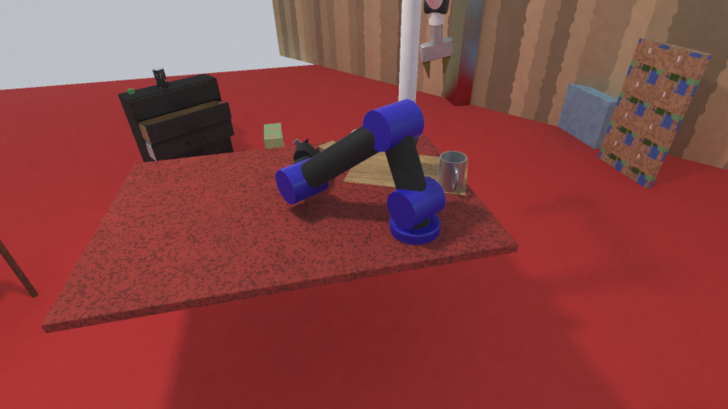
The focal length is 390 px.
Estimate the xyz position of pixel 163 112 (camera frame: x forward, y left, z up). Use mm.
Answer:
(2533, 1296, 597)

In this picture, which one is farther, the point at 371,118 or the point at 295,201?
the point at 295,201

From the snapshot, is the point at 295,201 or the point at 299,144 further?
the point at 299,144

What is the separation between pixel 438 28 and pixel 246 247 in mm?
1056

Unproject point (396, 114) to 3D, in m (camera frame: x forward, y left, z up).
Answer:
(0.965, -0.081, 0.221)

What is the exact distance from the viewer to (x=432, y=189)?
1.041 metres

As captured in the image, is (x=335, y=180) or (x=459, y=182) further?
(x=335, y=180)

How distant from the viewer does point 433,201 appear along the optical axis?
3.389 ft

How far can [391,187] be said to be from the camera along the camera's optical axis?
4.327 feet

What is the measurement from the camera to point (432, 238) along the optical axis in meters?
1.070

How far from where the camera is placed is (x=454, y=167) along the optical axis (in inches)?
48.29

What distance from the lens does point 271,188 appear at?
1329 mm

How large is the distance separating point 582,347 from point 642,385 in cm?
22.7

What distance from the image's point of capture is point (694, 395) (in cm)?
145.8

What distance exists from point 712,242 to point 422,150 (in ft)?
6.119

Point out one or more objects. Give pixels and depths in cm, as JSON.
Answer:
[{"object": "mug", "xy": [452, 171], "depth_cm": 123.6}]

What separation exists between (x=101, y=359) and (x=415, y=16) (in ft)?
5.909

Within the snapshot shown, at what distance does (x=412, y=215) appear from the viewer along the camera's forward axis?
39.74 inches
